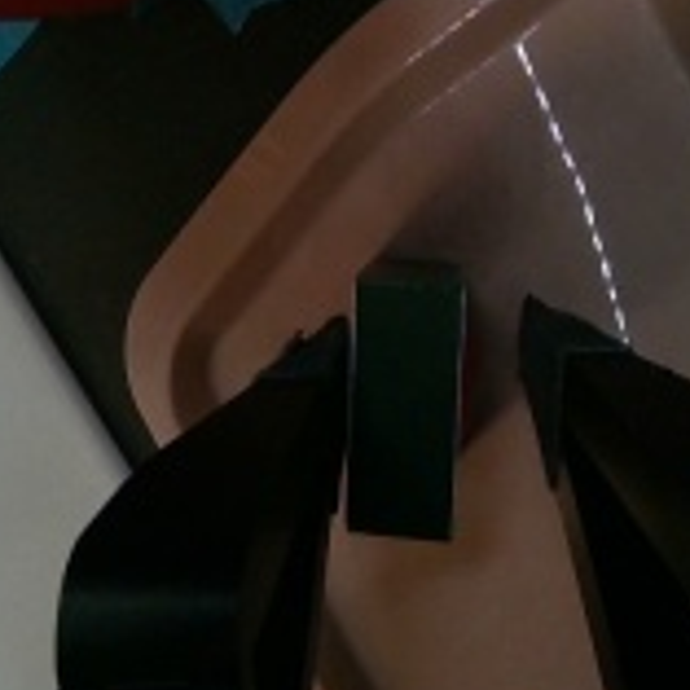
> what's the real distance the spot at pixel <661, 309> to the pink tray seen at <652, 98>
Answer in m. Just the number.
0.037
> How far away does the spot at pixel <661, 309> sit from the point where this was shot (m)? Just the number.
0.154
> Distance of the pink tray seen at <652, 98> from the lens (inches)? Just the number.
5.8
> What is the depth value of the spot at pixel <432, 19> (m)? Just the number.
0.146
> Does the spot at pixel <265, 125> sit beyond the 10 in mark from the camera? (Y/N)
N.
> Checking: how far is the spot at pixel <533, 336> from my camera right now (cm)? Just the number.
13.0
